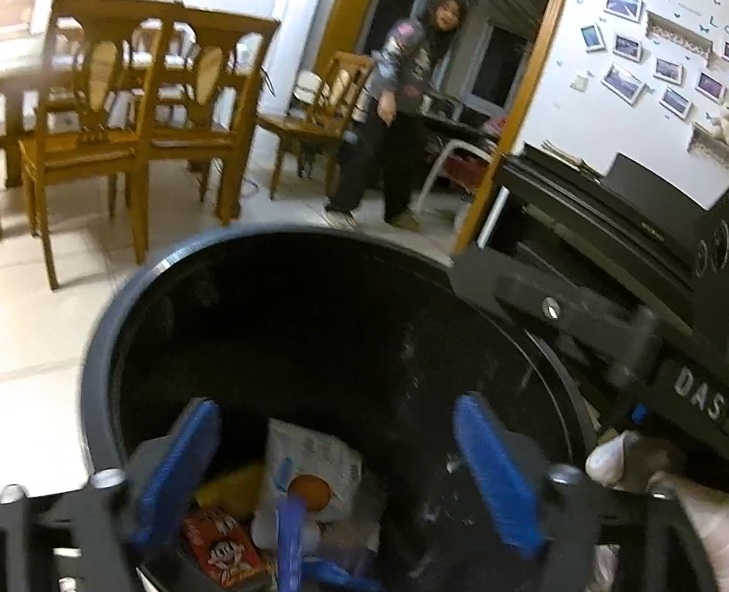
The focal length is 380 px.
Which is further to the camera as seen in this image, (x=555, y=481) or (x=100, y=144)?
(x=100, y=144)

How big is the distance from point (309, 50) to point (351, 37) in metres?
0.445

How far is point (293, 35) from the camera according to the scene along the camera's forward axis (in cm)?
268.2

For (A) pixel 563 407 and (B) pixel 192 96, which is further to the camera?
(B) pixel 192 96

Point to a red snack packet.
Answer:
[223,556]

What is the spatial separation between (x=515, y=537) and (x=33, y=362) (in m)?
1.285

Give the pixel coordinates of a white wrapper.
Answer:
(314,451)

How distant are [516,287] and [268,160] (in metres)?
3.243

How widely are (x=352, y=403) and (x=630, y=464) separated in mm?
251

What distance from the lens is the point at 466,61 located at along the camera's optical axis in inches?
170.07

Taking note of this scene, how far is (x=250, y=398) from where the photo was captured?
0.297 m

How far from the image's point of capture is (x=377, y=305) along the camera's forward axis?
321 millimetres

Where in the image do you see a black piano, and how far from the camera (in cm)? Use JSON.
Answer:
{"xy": [620, 201], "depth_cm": 120.4}

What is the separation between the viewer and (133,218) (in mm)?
1320

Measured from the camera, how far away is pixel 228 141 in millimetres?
1517

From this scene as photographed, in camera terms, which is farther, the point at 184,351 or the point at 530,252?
the point at 530,252

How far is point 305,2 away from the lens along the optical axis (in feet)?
8.235

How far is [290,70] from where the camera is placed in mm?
2867

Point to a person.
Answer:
(400, 97)

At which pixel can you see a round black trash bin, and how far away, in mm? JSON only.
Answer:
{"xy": [112, 324], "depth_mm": 149}

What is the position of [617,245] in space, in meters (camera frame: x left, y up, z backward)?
(-0.937, 0.192, -1.158)

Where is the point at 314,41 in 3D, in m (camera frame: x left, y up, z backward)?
(0.428, 2.432, -2.984)
